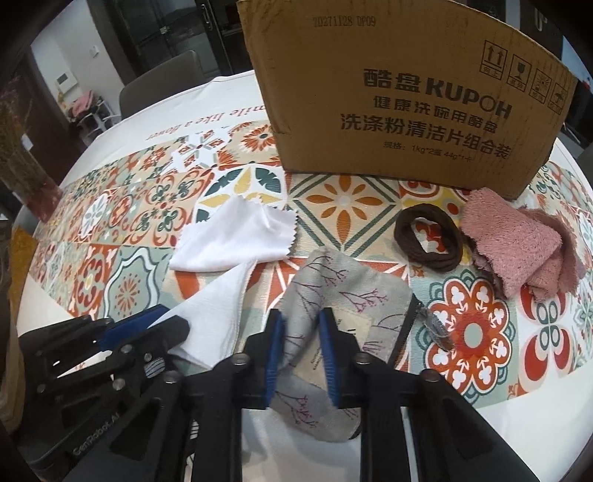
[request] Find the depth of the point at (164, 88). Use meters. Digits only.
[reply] 0.467
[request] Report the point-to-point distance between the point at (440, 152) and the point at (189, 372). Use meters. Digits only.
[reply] 0.236
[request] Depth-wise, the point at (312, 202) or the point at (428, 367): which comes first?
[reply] point at (428, 367)
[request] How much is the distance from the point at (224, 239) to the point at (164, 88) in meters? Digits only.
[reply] 0.689
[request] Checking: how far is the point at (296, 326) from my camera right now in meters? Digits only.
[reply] 0.114
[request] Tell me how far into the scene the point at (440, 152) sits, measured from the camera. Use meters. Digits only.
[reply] 0.133
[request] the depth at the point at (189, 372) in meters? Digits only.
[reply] 0.126
